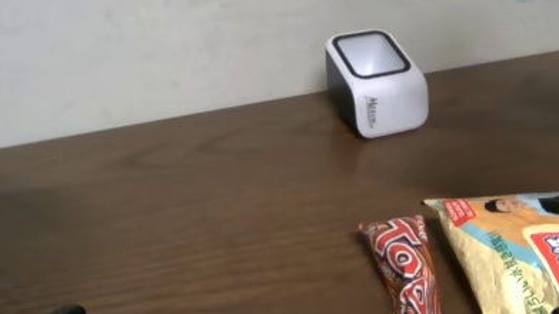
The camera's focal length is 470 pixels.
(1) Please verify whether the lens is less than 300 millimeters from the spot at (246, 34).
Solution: no
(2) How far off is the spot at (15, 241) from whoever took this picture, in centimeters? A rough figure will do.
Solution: It's 42 centimeters away.
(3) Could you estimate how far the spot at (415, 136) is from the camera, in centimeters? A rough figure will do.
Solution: Approximately 51 centimeters.
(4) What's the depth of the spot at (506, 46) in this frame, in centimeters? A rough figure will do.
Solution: It's about 69 centimeters away.
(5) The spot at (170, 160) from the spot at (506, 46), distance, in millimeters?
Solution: Around 523 millimeters, point to point.
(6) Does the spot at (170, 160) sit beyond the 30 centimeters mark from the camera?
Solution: yes
